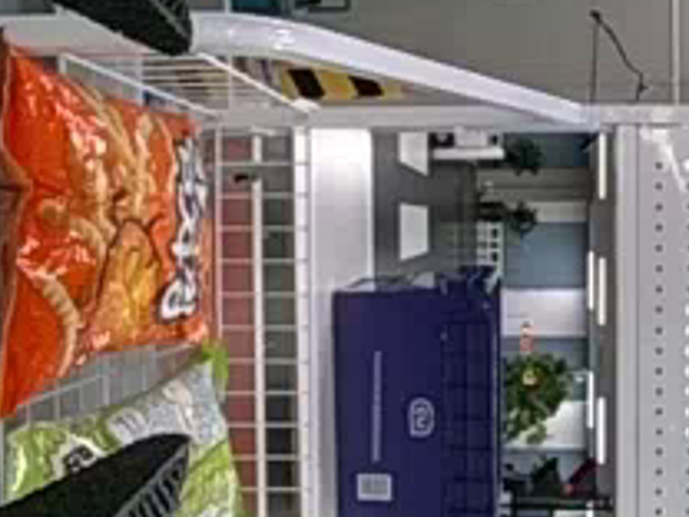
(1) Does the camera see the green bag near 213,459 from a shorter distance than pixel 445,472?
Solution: yep
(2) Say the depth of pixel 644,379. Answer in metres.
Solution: Estimated at 0.540 m.
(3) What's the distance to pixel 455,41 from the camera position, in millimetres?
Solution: Roughly 2177 mm from the viewpoint.
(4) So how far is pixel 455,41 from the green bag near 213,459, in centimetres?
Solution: Close to 188.6 cm.
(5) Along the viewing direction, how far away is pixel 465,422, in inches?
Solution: The depth is 54.6 in.
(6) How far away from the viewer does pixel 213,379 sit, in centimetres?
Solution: The depth is 56.5 cm.
